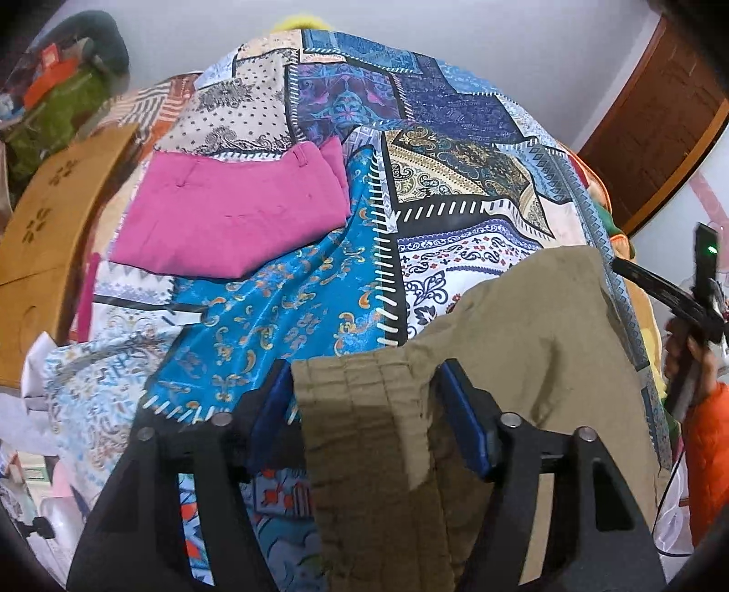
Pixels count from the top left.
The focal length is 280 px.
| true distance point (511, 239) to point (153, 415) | 0.315 meters |
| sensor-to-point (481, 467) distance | 0.061 meters |
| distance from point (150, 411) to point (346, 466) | 0.160 meters |
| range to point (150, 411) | 0.144 meters |
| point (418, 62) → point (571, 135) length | 2.030 meters |
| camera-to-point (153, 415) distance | 0.145 meters |
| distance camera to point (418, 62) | 0.457 meters |
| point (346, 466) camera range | 0.088 meters |
